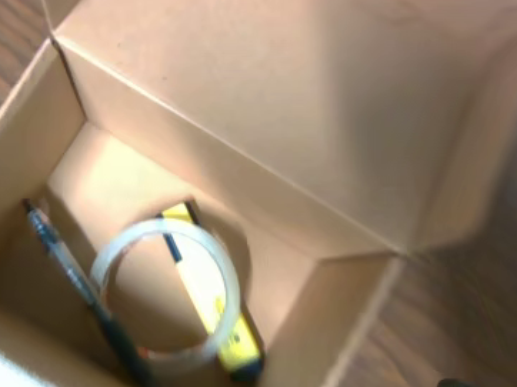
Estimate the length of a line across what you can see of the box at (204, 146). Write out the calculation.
Actual size ~ 19.1 cm
Endpoints: (37, 54), (402, 256)
Apparent size = sqrt((402 - 37)**2 + (256 - 54)**2) = 417 px
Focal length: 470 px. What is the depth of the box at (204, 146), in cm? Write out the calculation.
Depth = focal length * actual size / apparent size = 470 * 19.1 / 417 = 21.5 cm
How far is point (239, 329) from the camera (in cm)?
29.1
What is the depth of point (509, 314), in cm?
32.9
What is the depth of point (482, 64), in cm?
24.0
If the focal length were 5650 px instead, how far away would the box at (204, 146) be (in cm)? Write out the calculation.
Depth = focal length * actual size / apparent size = 5650 * 19.1 / 417 = 258.8 cm
